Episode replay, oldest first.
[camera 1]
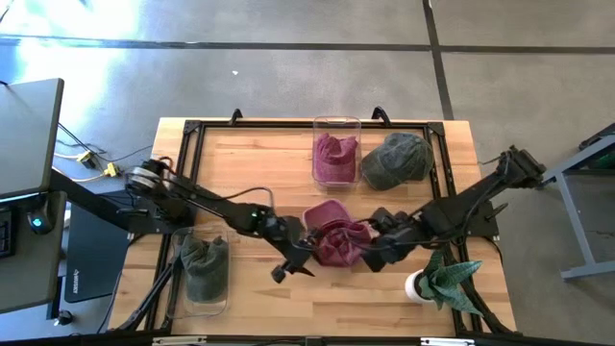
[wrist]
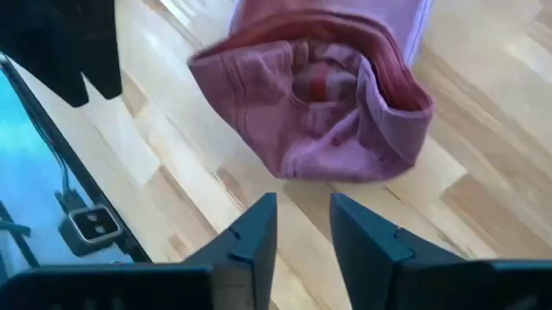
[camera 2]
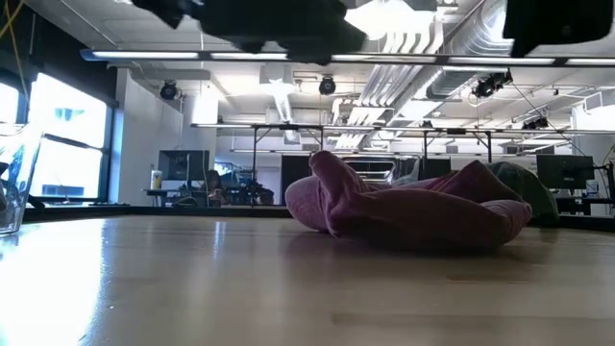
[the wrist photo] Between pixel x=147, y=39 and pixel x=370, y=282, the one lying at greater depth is pixel x=147, y=39.
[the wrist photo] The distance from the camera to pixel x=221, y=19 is 12.0 inches.
